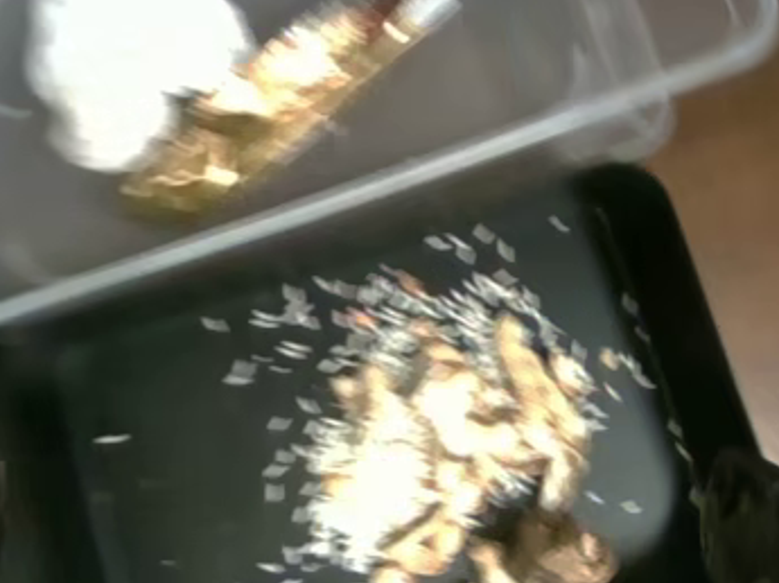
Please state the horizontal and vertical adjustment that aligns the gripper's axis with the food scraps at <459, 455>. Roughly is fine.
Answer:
2 in to the right / 6 in down
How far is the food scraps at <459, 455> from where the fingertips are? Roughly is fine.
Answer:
9 in
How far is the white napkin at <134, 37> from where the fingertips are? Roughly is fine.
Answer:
9 in
